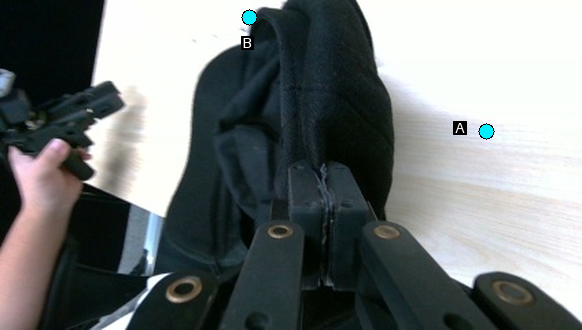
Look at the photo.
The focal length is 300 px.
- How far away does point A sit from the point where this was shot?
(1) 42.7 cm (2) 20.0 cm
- (2) 20.0 cm
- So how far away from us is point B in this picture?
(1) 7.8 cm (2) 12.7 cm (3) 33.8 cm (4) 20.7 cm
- (3) 33.8 cm
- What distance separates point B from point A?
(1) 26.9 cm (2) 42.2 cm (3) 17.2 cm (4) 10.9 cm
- (1) 26.9 cm
